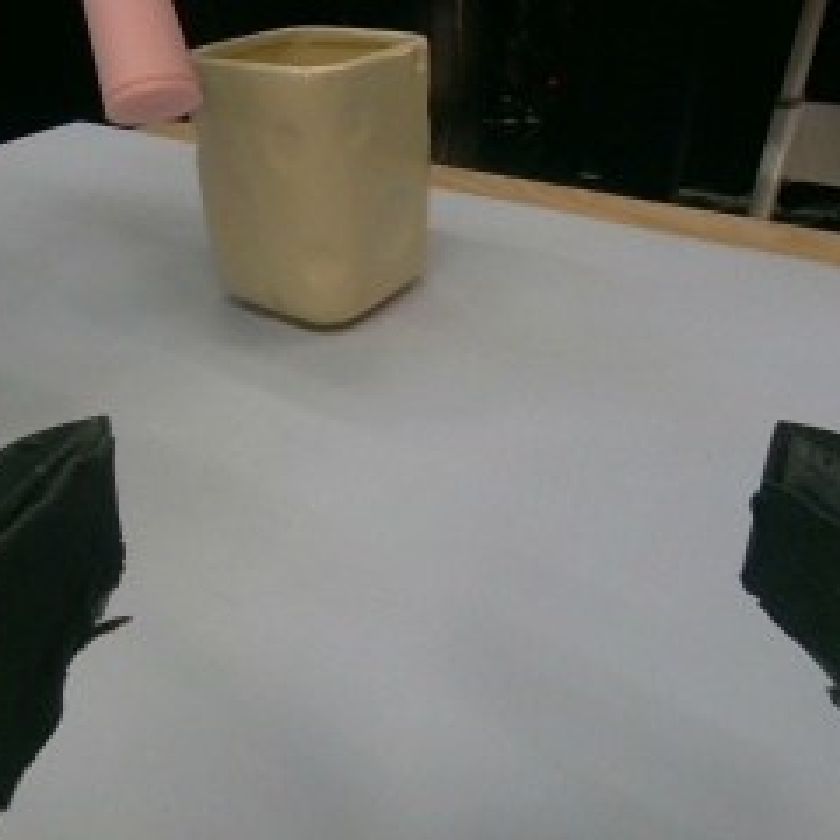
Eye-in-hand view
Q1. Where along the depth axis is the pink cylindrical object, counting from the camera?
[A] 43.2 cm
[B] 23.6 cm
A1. [B] 23.6 cm

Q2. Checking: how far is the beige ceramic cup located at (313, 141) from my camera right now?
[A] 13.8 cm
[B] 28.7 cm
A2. [B] 28.7 cm

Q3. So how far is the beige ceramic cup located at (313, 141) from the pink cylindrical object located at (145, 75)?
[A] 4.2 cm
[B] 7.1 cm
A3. [B] 7.1 cm

